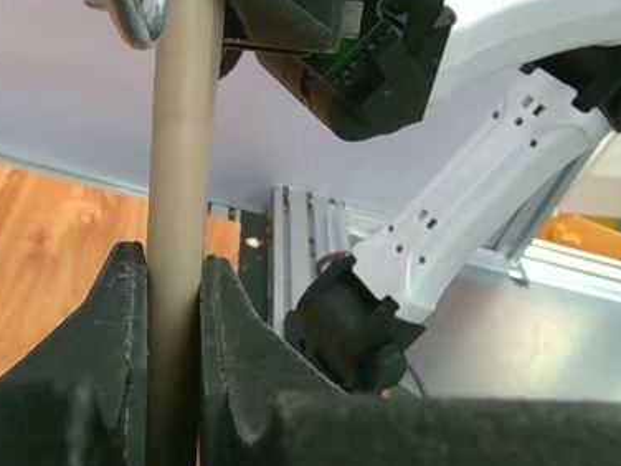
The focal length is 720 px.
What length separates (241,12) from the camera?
0.466ft

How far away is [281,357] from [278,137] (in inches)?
29.86

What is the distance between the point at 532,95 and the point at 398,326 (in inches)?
7.29

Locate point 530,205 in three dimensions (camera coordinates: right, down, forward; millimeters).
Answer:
(248, -33, 874)

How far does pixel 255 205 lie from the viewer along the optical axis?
0.895 meters

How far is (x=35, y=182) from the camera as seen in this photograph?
2.410ft

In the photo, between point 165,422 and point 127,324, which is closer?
point 127,324

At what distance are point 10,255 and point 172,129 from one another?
1.914ft

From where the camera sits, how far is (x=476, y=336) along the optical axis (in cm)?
79.4

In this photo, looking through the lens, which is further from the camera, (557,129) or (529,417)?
(557,129)

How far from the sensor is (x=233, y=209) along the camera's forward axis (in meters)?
0.861

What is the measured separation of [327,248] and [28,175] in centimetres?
34.0

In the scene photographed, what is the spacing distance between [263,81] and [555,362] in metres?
0.427

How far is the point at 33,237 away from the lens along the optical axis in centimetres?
67.2

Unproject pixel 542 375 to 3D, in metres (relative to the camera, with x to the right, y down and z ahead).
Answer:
(0.228, 0.142, 0.781)

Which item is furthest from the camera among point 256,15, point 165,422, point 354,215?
point 354,215

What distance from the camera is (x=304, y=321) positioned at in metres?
0.568

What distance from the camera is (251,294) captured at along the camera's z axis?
0.737 meters

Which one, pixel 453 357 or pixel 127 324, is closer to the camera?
pixel 127 324

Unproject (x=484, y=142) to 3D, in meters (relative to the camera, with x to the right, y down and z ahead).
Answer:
(0.118, -0.064, 0.521)

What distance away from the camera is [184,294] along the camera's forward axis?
0.417 feet

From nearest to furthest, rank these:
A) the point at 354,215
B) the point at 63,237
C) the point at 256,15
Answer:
the point at 256,15 < the point at 63,237 < the point at 354,215

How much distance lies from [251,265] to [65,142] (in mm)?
280
